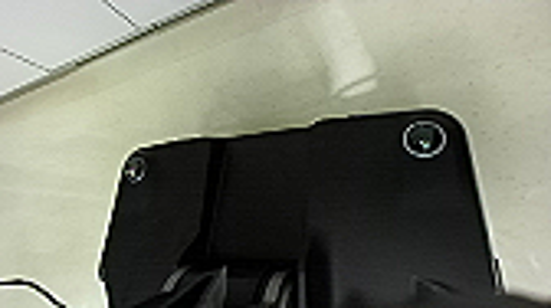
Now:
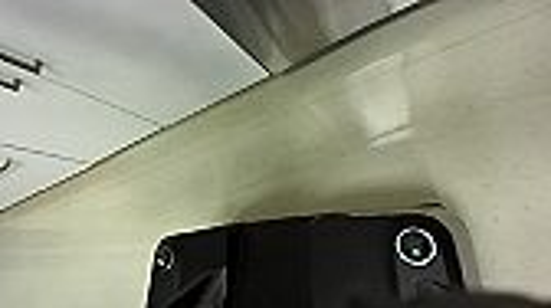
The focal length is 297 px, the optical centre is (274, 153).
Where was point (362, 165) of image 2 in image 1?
[351, 98]
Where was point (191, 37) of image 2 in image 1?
out of view
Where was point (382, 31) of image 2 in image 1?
out of view
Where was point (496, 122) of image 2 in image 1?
[488, 59]
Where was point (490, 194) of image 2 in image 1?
[476, 127]
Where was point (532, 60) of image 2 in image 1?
out of view
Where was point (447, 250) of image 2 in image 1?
[456, 142]
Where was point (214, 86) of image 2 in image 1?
out of view
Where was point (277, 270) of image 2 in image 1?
[265, 179]
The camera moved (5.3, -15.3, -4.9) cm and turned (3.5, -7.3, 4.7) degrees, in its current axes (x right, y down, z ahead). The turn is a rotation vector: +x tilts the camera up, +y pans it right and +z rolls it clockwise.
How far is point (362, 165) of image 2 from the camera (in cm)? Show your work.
In image 1: (351, 98)
Lens distortion: small
With the camera's turn undone = (351, 98) rotated by (-3.5, 7.3, -4.7) degrees = (388, 107)
Parallax in y = 107 − 165 = -58 px
Pixels from centre = 107 − 153 = -46 px
Depth = (focal length × move down − pixels from centre × move ahead) / parallax = (297 × (-15.3) − (-46) × (-4.9)) / (-58) = (-4544.1 − 225.4) / (-58) = -4769.5 / (-58) = 82.2 cm
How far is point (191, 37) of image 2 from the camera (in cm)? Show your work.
In image 1: out of view, so can't triangulate
Depth ≈ 73.2 cm
